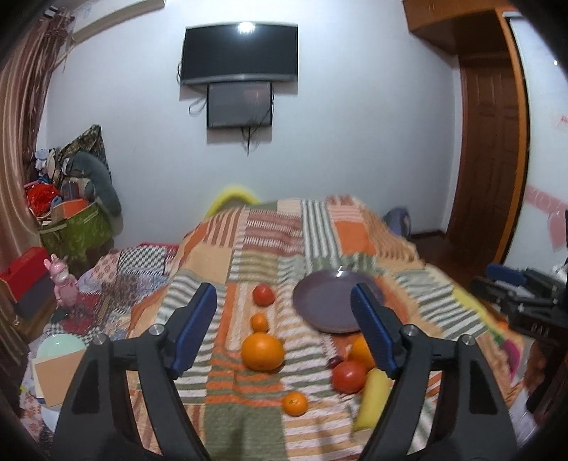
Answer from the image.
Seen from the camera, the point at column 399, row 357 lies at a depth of 0.06 m.
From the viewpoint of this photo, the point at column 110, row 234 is 1.26 m away.
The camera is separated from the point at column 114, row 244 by 1.33 m.
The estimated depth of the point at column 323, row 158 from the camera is 1.44 m.
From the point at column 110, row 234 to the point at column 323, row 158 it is 1.68 m.
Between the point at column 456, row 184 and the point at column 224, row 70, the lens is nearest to the point at column 224, row 70.
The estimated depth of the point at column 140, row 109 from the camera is 1.03 m.
